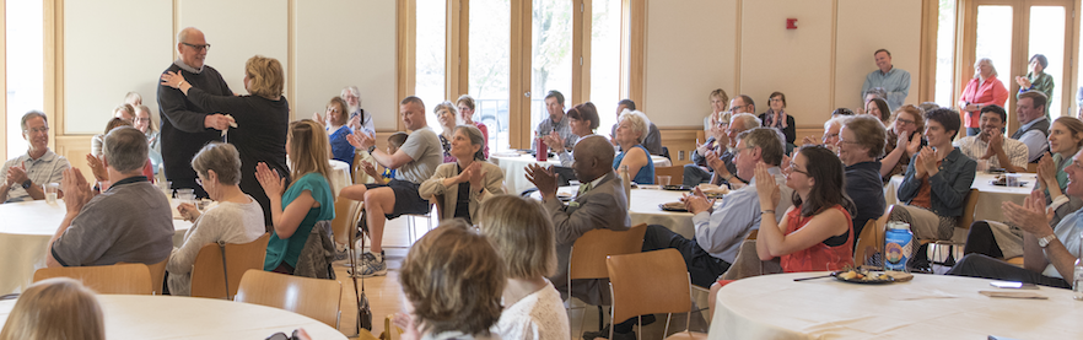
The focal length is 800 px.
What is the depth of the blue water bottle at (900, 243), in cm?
333.0
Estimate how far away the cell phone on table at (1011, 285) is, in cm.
252.9
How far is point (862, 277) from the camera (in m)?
2.596
